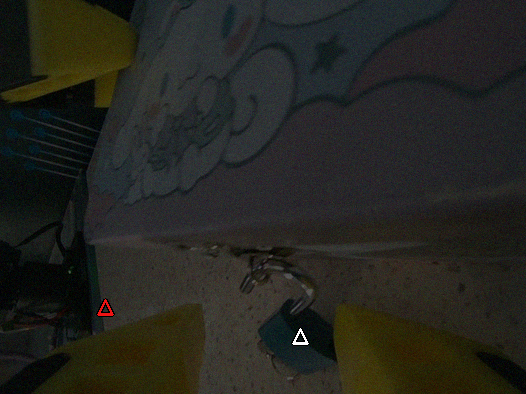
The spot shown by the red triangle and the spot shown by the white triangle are 29 centimetres apart.
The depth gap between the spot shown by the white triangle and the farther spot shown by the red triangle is 22 centimetres.
